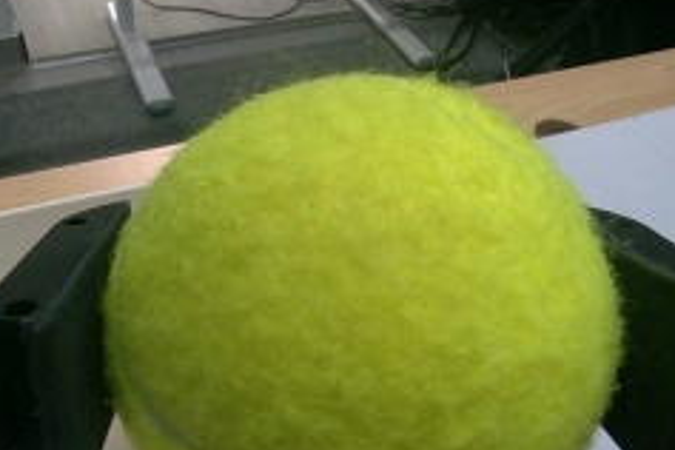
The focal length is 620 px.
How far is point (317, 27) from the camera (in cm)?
197.1
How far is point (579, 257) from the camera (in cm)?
6.0
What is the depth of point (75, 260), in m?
0.087
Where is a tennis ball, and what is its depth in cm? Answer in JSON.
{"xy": [363, 334], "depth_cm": 5.0}
